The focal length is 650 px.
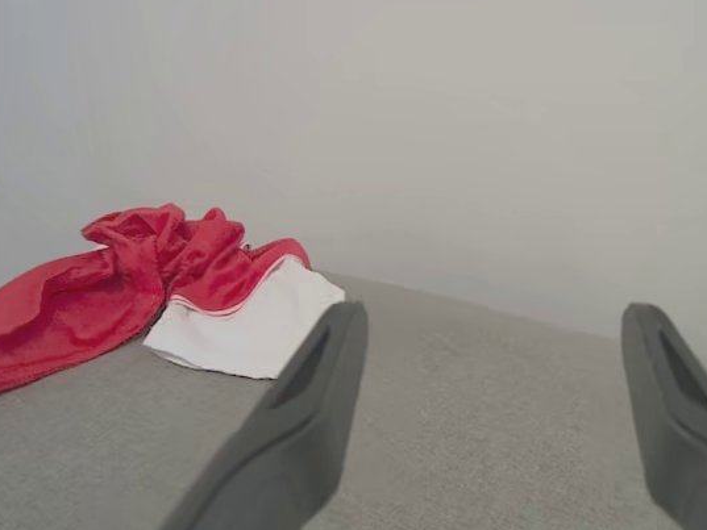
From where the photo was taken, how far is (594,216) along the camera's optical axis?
1.994 feet

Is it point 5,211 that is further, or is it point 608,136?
point 5,211

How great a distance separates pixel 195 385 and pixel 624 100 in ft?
1.376

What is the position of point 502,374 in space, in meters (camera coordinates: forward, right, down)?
(0.423, 0.098, 0.073)

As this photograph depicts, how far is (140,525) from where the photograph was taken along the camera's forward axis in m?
0.350

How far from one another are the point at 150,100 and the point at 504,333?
25.49 inches

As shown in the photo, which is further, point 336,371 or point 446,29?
point 446,29

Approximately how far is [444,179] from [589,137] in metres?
0.170

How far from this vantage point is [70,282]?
0.534 m

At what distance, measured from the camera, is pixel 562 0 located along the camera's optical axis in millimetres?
545

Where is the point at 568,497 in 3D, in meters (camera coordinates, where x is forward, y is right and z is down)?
(0.316, 0.105, 0.116)

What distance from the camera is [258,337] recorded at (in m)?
0.474

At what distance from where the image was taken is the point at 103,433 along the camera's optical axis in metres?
0.418

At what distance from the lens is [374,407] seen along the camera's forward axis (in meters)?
0.406

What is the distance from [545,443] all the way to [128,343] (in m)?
0.312

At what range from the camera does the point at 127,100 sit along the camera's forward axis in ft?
3.132

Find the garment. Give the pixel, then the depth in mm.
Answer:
(94, 309), 536 mm

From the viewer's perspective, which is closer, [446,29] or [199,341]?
[199,341]
